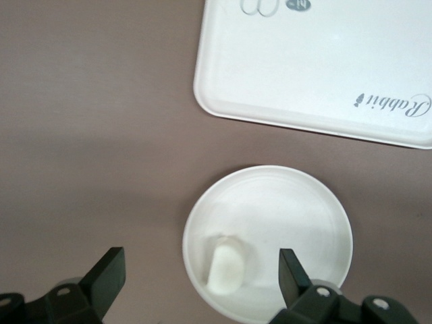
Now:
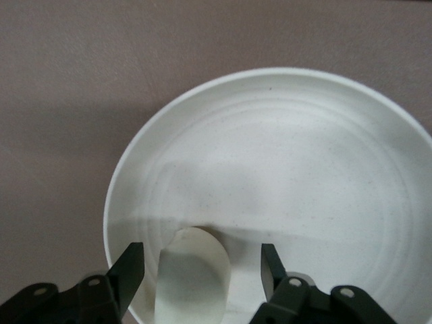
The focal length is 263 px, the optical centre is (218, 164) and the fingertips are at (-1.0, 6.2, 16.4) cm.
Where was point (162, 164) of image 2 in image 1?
[213, 203]
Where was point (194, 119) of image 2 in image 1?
[232, 182]
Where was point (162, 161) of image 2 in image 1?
[213, 202]
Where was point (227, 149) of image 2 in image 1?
[246, 197]
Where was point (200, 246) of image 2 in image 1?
[232, 245]
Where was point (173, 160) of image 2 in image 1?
[219, 201]
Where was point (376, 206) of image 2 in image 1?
[318, 227]
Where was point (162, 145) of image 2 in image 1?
[215, 194]
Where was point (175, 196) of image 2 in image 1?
[218, 219]
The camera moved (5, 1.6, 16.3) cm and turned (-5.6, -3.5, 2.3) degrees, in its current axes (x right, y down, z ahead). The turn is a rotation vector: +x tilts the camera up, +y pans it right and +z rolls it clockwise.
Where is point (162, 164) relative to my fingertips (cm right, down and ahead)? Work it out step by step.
Match in image 1: (213, 203)
Lens distortion: small
With the camera's turn undone = (213, 203) rotated by (5.6, 3.5, -2.3) degrees = (230, 177)
Disparity in x = 230 - 162 = 68 px
Pixels from centre = 230 - 218 = 12 px
Depth = (focal length · move right - pixels from centre · move ahead) / disparity = (263 · 5 - 12 · 16.3) / 68 = (1315 - 195.6) / 68 = 1119.4 / 68 = 16.5 cm
Right of the camera = (x - centre x) · depth / focal length = (162 - 218) · 16.5 / 263 = -3.5 cm
Down from the camera = (y - centre y) · depth / focal length = (164 - 164) · 16.5 / 263 = 0.0 cm
Offset = (right, down, depth) - fingertips = (-3.5, 0.0, 16.5) - (-1.0, 6.2, 16.4) = (-2.5, -6.2, 0.1) cm
Would the fingertips close on that exact spot? no
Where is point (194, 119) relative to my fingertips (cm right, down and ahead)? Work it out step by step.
Match in image 1: (232, 182)
Lens distortion: small
With the camera's turn undone = (232, 182) rotated by (5.6, 3.5, -2.3) degrees = (248, 155)
Disparity in x = 248 - 194 = 54 px
Pixels from centre = 248 - 218 = 30 px
Depth = (focal length · move right - pixels from centre · move ahead) / disparity = (263 · 5 - 30 · 16.3) / 54 = (1315 - 489) / 54 = 826 / 54 = 15.3 cm
Right of the camera = (x - centre x) · depth / focal length = (194 - 218) · 15.3 / 263 = -1.4 cm
Down from the camera = (y - centre y) · depth / focal length = (119 - 164) · 15.3 / 263 = -2.6 cm
Offset = (right, down, depth) - fingertips = (-1.4, -2.6, 15.3) - (-1.0, 6.2, 16.4) = (-0.4, -8.8, -1.1) cm
Would the fingertips close on that exact spot? no
